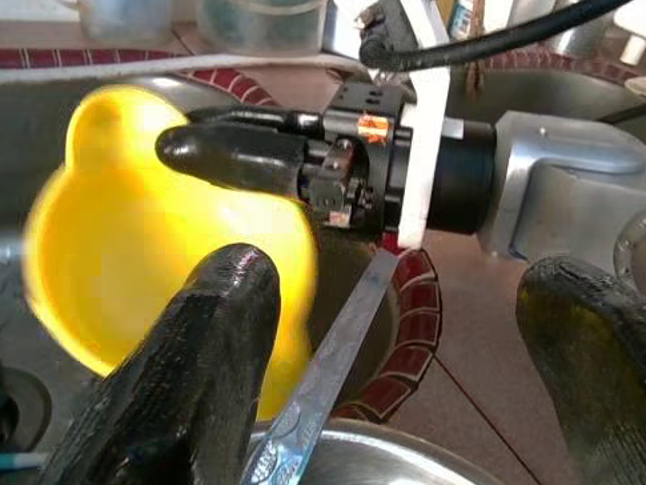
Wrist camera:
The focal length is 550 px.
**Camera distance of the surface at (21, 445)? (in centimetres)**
~32.6 centimetres

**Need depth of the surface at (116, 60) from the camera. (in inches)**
~15.7 inches

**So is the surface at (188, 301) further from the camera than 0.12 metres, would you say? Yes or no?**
No

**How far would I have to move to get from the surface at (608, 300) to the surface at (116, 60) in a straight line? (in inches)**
~15.8 inches

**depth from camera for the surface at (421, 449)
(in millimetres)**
~143 millimetres

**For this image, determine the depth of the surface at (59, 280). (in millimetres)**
~218 millimetres

